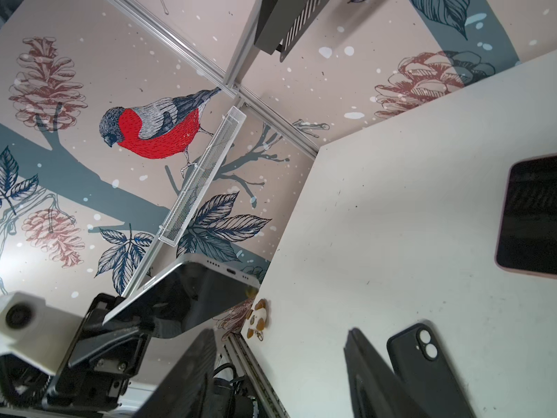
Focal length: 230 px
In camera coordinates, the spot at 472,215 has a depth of 35 cm.
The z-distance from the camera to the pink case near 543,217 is 28 cm.
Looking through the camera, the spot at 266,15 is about 44 cm away.
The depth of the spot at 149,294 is 18 cm.
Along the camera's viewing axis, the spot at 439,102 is 51 cm out.
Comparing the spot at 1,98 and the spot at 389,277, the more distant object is the spot at 1,98.
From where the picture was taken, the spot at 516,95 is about 38 cm away.
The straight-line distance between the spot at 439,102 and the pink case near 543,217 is 33 cm.
